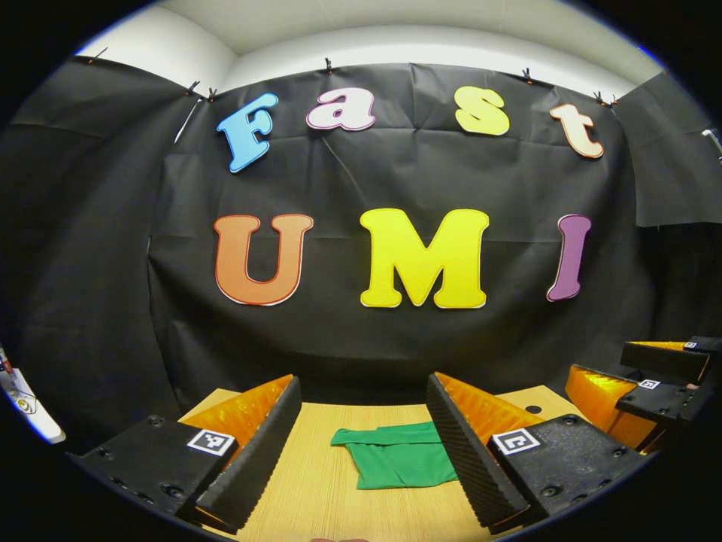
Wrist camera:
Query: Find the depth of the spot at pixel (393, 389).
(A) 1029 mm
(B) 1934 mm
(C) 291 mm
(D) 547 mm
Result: D
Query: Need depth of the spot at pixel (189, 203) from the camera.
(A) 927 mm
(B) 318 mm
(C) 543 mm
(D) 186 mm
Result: C
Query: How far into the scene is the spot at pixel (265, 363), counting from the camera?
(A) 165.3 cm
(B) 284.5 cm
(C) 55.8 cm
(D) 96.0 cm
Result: C
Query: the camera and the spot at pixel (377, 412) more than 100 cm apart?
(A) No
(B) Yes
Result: A
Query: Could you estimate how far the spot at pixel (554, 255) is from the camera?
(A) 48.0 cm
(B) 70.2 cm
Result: A
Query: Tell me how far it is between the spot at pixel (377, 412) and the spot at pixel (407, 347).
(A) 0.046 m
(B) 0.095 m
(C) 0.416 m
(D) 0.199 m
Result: D
